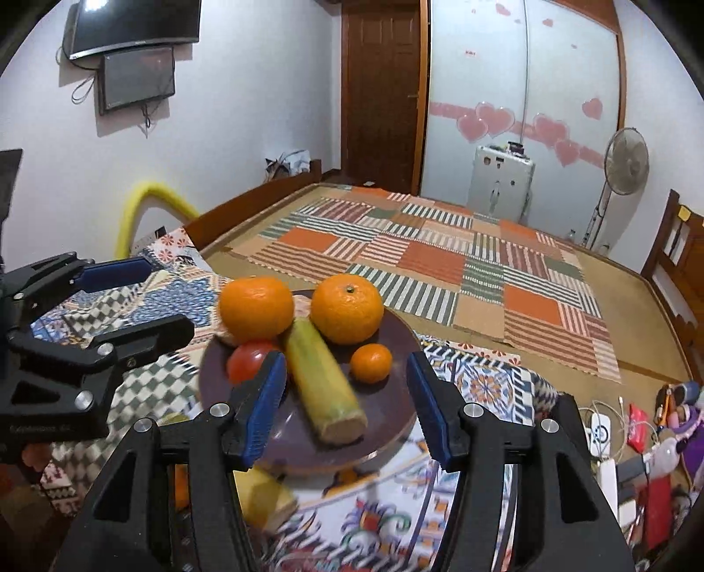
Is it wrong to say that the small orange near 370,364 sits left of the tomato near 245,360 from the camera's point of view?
Yes.
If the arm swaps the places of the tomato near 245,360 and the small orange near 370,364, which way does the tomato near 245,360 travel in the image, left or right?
Right.
